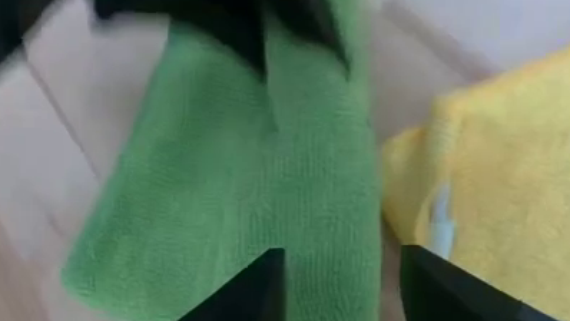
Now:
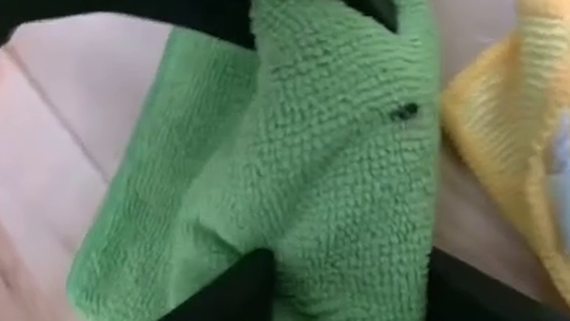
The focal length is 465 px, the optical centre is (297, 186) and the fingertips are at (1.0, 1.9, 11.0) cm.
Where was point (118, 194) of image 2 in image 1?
[112, 186]
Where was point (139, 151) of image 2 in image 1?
[136, 156]
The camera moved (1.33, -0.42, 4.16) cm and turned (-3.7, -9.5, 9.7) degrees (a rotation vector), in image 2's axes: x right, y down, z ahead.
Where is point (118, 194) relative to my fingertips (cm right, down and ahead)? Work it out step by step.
In image 1: (112, 186)
Lens distortion: small
With the camera's turn undone = (112, 186) rotated by (3.7, 9.5, -9.7) degrees = (196, 180)
Parallax in x = 196 − 118 = 78 px
Pixels from centre = 196 − 297 = -101 px
Depth = (focal length × move right − pixels from centre × move ahead) ÷ parallax = (465 × 1.33 − (-101) × 4.16) ÷ 78 = (618.45 − (-420.16)) ÷ 78 = 1038.61 ÷ 78 = 13.3 cm
Right of the camera = (x − centre x) × depth ÷ focal length = (118 − 297) × 13.3 ÷ 465 = -5.1 cm
Down from the camera = (y − centre y) × depth ÷ focal length = (194 − 186) × 13.3 ÷ 465 = 0.2 cm
From the fingertips = (right, down, depth) − fingertips = (-5.1, 0.2, 13.3) − (1.0, 1.9, 11.0) = (-6.1, -1.7, 2.3) cm
Is that point where the fingertips would close? no
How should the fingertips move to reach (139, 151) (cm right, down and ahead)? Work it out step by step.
In image 1: (136, 156)
Lens distortion: small
With the camera's turn undone = (136, 156) rotated by (3.7, 9.5, -9.7) degrees = (212, 148)
Parallax in x = 212 − 139 = 73 px
Pixels from centre = 212 − 297 = -85 px
Depth = (focal length × move right − pixels from centre × move ahead) ÷ parallax = (465 × 1.33 − (-85) × 4.16) ÷ 73 = (618.45 − (-353.6)) ÷ 73 = 972.05 ÷ 73 = 13.3 cm
Right of the camera = (x − centre x) × depth ÷ focal length = (139 − 297) × 13.3 ÷ 465 = -4.5 cm
Down from the camera = (y − centre y) × depth ÷ focal length = (151 − 186) × 13.3 ÷ 465 = -1.0 cm
From the fingertips = (right, down, depth) − fingertips = (-4.5, -1.0, 13.3) − (1.0, 1.9, 11.0) = (-5.5, -2.9, 2.3) cm
Is that point where the fingertips would close? no
